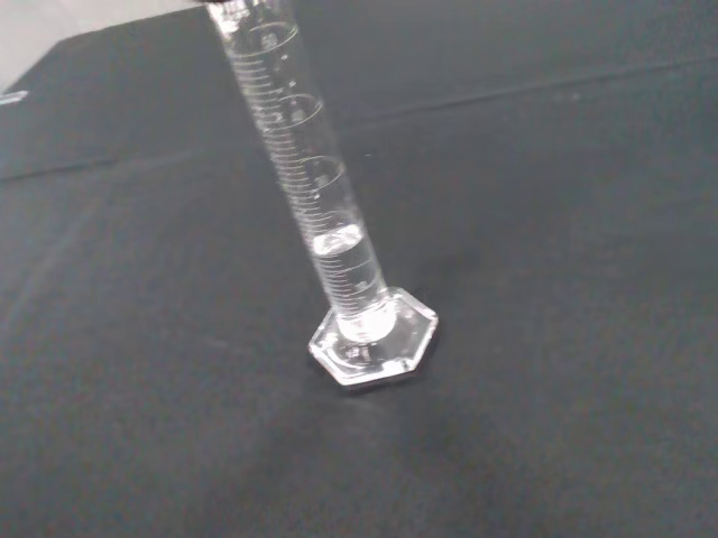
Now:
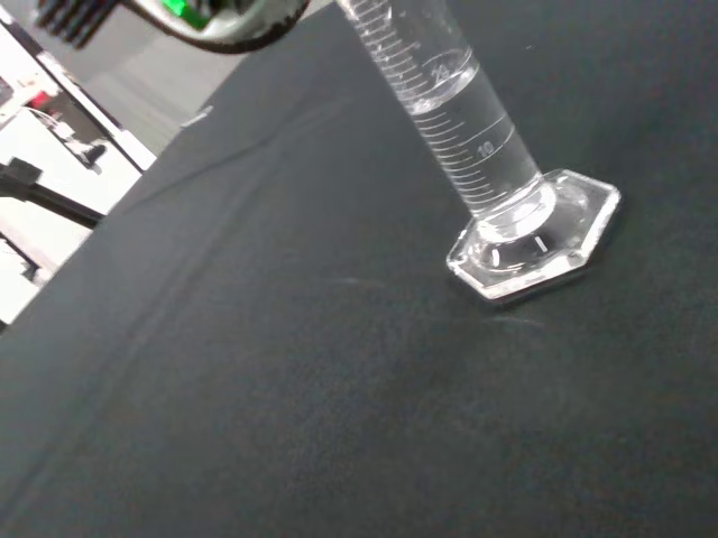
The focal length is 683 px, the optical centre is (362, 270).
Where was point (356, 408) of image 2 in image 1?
[233, 463]
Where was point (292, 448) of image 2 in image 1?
[176, 493]
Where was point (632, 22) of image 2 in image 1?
[447, 162]
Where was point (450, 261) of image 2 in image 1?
[313, 345]
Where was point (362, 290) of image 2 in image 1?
[231, 355]
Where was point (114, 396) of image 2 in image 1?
out of view
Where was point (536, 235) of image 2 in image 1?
[381, 342]
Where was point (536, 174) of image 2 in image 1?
[387, 297]
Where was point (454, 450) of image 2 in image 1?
[319, 504]
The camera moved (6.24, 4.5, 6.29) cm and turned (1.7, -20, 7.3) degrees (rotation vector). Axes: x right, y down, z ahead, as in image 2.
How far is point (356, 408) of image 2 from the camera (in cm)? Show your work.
Same point in image 1: (233, 463)
Lens distortion: small
With the camera's turn undone = (233, 463) rotated by (-1.7, 20, -7.3) degrees = (501, 485)
Disparity in x = 501 - 356 = 145 px
Pixels from centre = 501 - 362 = 139 px
Depth = (focal length * move right - pixels from centre * move ahead) / disparity = (683 * 6.24 - 139 * 6.29) / 145 = (4261.92 - 874.31) / 145 = 3387.61 / 145 = 23.4 cm
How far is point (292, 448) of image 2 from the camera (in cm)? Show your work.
Same point in image 1: (176, 493)
Lens distortion: small
With the camera's turn undone = (176, 493) rotated by (-1.7, 20, -7.3) degrees = (448, 516)
Disparity in x = 448 - 292 = 156 px
Pixels from centre = 448 - 362 = 86 px
Depth = (focal length * move right - pixels from centre * move ahead) / disparity = (683 * 6.24 - 86 * 6.29) / 156 = (4261.92 - 540.94) / 156 = 3720.98 / 156 = 23.9 cm
